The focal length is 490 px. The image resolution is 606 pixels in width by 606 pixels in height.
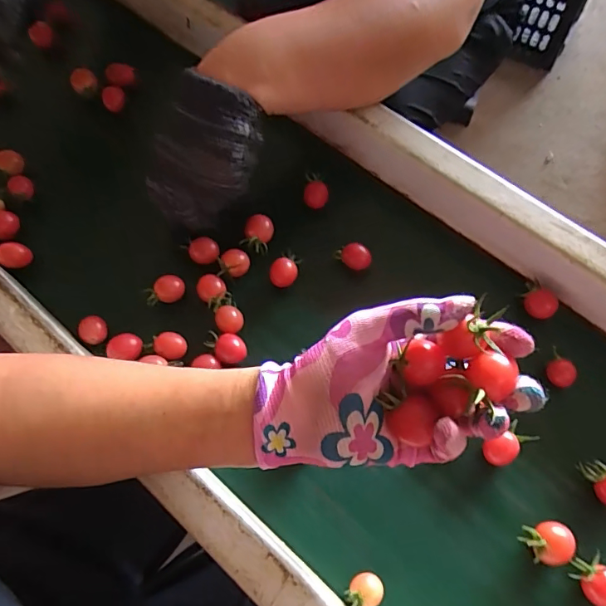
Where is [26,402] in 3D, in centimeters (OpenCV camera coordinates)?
(-16.9, 6.2, 29.7)

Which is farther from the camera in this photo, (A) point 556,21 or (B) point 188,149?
(A) point 556,21

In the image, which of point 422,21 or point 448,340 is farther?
point 422,21

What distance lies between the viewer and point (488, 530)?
35.3 cm

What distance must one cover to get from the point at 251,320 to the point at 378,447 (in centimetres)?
20.4

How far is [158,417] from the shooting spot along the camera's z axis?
0.286 meters

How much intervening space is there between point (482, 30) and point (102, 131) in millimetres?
569

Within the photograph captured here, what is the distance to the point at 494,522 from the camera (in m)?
0.355

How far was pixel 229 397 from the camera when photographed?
28.2 centimetres

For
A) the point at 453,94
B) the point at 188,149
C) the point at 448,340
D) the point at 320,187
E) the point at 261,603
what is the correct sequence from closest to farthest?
the point at 448,340, the point at 261,603, the point at 188,149, the point at 320,187, the point at 453,94

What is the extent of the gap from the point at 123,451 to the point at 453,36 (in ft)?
1.469

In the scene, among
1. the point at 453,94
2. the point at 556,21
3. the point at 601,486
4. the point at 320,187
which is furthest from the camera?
the point at 556,21

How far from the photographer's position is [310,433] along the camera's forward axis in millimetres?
268

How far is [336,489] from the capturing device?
372 mm

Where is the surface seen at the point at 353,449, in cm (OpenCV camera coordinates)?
(2.8, 8.3, 27.0)

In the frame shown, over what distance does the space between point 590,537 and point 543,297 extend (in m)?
0.189

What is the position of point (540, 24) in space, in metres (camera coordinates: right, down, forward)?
(0.570, -0.663, 1.232)

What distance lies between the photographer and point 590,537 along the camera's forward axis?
0.346 metres

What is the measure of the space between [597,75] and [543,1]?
8.83 inches

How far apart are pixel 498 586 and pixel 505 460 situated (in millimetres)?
89

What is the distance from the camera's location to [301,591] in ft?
0.966

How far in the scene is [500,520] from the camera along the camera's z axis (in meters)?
0.355

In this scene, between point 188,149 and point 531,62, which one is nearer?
point 188,149
